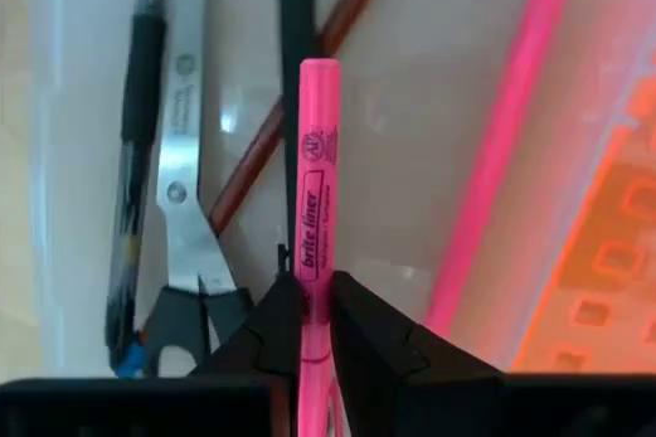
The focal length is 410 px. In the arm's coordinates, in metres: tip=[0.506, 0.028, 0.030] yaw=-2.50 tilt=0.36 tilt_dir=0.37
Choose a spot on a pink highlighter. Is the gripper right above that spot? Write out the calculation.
Pink highlighter: at (316, 198)
Where the gripper would land: (332, 254)
Offset right in the picture ≈ 0.004 m
Offset up in the picture ≈ 0.026 m
Picture right, in the arm's axes = (cos(yaw), sin(yaw)) = (cos(-2.50), sin(-2.50)) = (-0.801, -0.598)
Picture up, in the arm's axes = (-sin(yaw), cos(yaw)) = (0.598, -0.801)
Move = offset right × picture right + offset up × picture up = 0.004 × (-0.801, -0.598) + 0.026 × (0.598, -0.801) = (0.012, -0.023) m
Target = tip + move = (0.506, 0.028) + (0.012, -0.023) = (0.518, 0.005) m
Distance to move = √(0.012² + (-0.023)²) = 0.026 m
Lined up (within 0.02 m)? 0.026 ≥ 0.02, so no
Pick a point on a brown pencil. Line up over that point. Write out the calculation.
Brown pencil: at (251, 173)
Where the gripper would land: (332, 254)
Offset right in the picture ≈ -0.023 m
Offset up in the picture ≈ 0.027 m
Picture right, in the arm's axes = (cos(yaw), sin(yaw)) = (cos(-2.50), sin(-2.50)) = (-0.801, -0.598)
Picture up, in the arm's axes = (-sin(yaw), cos(yaw)) = (0.598, -0.801)
Move = offset right × picture right + offset up × picture up = -0.023 × (-0.801, -0.598) + 0.027 × (0.598, -0.801) = (0.035, -0.008) m
Target = tip + move = (0.506, 0.028) + (0.035, -0.008) = (0.541, 0.020) m
Distance to move = √(0.035² + (-0.008)²) = 0.036 m
Lined up before the move (within 0.02 m)? 0.036 ≥ 0.02, so no
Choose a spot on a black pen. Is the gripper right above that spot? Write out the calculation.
Black pen: at (134, 136)
Where the gripper would land: (332, 254)
Offset right in the picture ≈ -0.060 m
Offset up in the picture ≈ 0.038 m
Picture right, in the arm's axes = (cos(yaw), sin(yaw)) = (cos(-2.50), sin(-2.50)) = (-0.801, -0.598)
Picture up, in the arm's axes = (-sin(yaw), cos(yaw)) = (0.598, -0.801)
Move = offset right × picture right + offset up × picture up = -0.060 × (-0.801, -0.598) + 0.038 × (0.598, -0.801) = (0.071, 0.005) m
Target = tip + move = (0.506, 0.028) + (0.071, 0.005) = (0.577, 0.033) m
Distance to move = √(0.071² + 0.005²) = 0.071 m
Lined up (within 0.02 m)? 0.071 ≥ 0.02, so no
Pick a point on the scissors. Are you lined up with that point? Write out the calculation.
Scissors: at (181, 198)
Where the gripper would land: (332, 254)
Offset right in the picture ≈ -0.046 m
Offset up in the picture ≈ 0.018 m
Picture right, in the arm's axes = (cos(yaw), sin(yaw)) = (cos(-2.50), sin(-2.50)) = (-0.801, -0.598)
Picture up, in the arm's axes = (-sin(yaw), cos(yaw)) = (0.598, -0.801)
Move = offset right × picture right + offset up × picture up = -0.046 × (-0.801, -0.598) + 0.018 × (0.598, -0.801) = (0.048, 0.013) m
Target = tip + move = (0.506, 0.028) + (0.048, 0.013) = (0.554, 0.041) m
Distance to move = √(0.048² + 0.013²) = 0.050 m
Lined up (within 0.02 m)? 0.050 ≥ 0.02, so no
